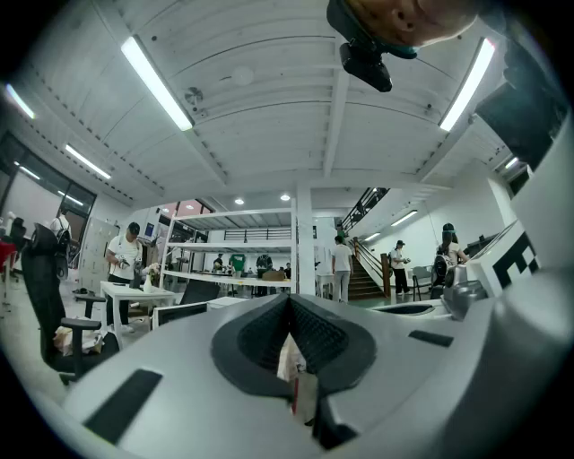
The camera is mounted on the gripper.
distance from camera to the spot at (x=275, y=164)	2.21 m
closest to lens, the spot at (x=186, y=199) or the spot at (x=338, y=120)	the spot at (x=338, y=120)
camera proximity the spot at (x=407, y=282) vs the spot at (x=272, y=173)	the spot at (x=272, y=173)
